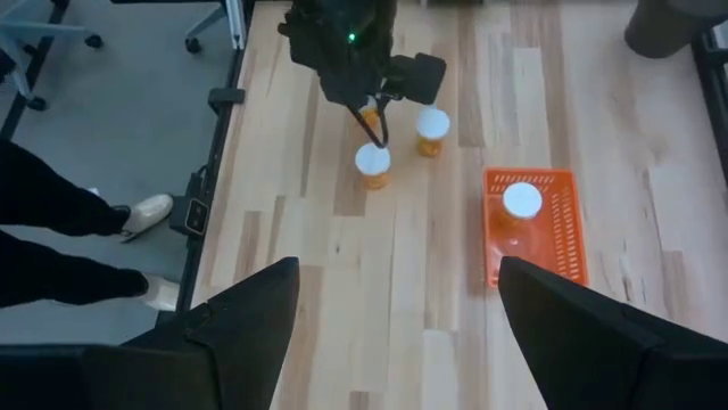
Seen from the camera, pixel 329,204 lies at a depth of 1.8 ft.
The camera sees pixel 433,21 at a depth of 2.1 ft.
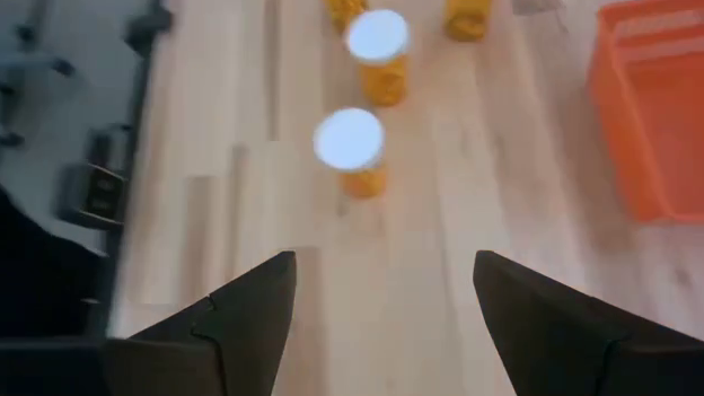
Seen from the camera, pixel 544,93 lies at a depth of 1.0 ft.
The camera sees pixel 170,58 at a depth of 1.3 ft.
